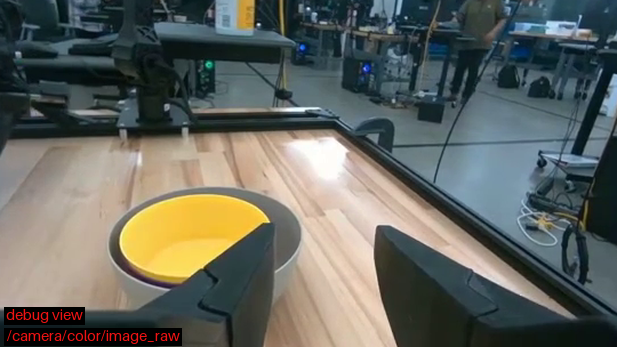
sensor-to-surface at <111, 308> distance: 0.3 m.
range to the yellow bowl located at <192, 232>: 0.4 m.
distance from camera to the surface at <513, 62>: 5.5 m.
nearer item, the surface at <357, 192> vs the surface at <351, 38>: The surface at <357, 192>.
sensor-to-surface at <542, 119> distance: 4.8 m.
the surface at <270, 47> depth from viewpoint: 1.1 m.
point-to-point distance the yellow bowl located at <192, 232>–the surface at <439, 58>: 5.0 m.
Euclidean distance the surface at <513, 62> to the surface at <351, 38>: 2.6 m.
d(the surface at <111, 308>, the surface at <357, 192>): 0.3 m.
